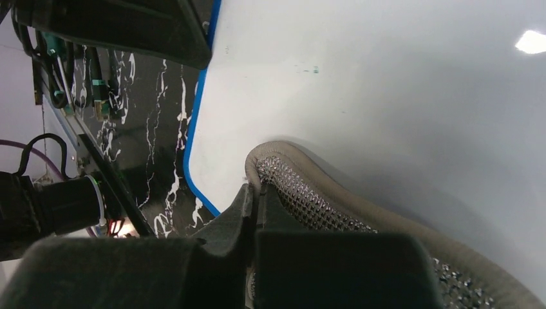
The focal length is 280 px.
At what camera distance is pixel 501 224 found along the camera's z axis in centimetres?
9.1

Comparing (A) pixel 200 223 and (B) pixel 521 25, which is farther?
(A) pixel 200 223

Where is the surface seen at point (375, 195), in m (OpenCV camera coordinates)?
(0.043, 0.016, 0.119)

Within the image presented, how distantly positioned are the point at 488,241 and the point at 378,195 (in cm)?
4.0

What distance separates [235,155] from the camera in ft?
0.566

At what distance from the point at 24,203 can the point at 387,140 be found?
13.54 inches

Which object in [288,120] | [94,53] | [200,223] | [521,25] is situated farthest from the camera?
[94,53]

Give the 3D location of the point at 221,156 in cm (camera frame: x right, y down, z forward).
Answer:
(-3.4, -0.1, 18.3)

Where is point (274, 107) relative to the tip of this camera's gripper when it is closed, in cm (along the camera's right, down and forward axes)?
(0.8, -4.4, -0.4)

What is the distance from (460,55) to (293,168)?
76 millimetres

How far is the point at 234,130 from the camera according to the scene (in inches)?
6.69

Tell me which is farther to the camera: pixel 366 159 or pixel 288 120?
pixel 288 120

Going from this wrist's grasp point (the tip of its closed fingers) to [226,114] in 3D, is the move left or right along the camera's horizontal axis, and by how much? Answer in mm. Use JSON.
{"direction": "left", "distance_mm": 21}

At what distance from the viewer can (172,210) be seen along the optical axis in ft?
0.810

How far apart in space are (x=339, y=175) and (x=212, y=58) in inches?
4.20

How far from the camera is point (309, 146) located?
0.135 m

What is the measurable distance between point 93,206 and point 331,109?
32.3cm

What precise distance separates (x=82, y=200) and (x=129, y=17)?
0.265 metres

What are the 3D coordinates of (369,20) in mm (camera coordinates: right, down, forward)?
(37, -53, 108)

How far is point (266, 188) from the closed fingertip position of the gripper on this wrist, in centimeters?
1.8

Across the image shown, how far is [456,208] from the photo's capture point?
9.9 centimetres

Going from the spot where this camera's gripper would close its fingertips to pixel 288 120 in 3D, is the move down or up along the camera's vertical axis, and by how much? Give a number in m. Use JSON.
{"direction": "up", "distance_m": 0.036}

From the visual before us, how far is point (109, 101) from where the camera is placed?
0.982 feet

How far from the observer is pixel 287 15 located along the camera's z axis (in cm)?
13.2

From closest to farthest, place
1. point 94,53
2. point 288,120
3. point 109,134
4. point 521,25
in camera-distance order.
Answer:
point 521,25 → point 288,120 → point 94,53 → point 109,134

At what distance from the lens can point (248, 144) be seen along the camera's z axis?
0.163 metres
